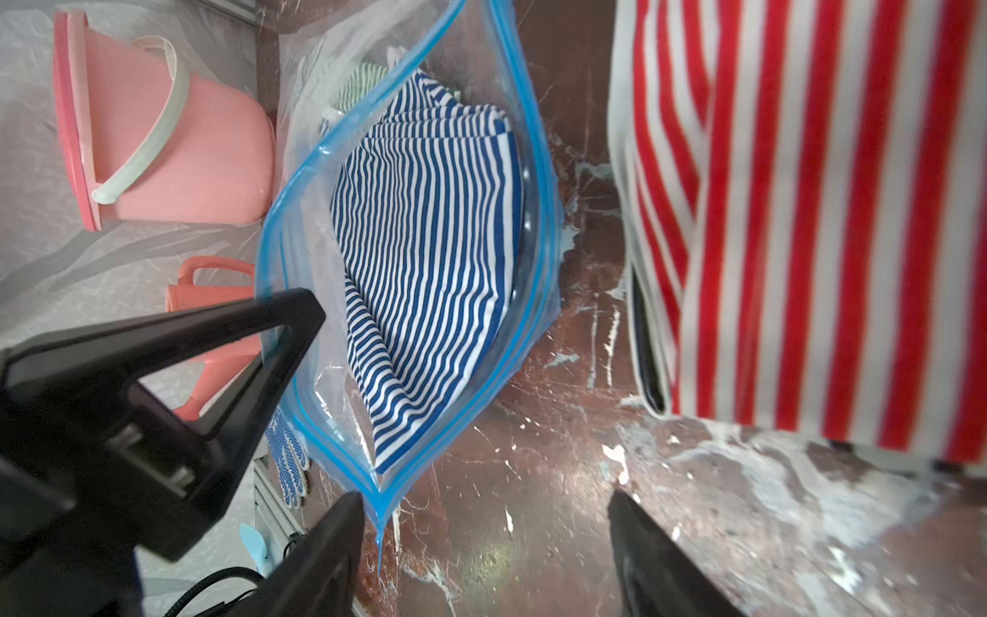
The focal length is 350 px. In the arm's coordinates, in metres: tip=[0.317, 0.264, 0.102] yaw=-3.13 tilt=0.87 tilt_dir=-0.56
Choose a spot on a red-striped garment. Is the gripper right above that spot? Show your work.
Red-striped garment: at (803, 142)
Going straight down, the gripper lands at: (625, 424)
Offset right in the picture ≈ 0.060 m
Offset up in the picture ≈ 0.088 m
Picture right, in the arm's axes = (cos(yaw), sin(yaw)) = (cos(-3.13), sin(-3.13)) = (-1.000, -0.012)
Picture up, in the arm's axes = (-sin(yaw), cos(yaw)) = (0.012, -1.000)
Move = offset right * picture right + offset up * picture up = 0.060 * (-1.000, -0.012) + 0.088 * (0.012, -1.000) = (-0.059, -0.089) m
Goal = tip + move = (0.317, 0.264) + (-0.059, -0.089) = (0.258, 0.175) m
Length of the move = sqrt((-0.059)^2 + (-0.089)^2) = 0.107 m
Lined up (within 0.02 m)? 0.107 >= 0.02, so no
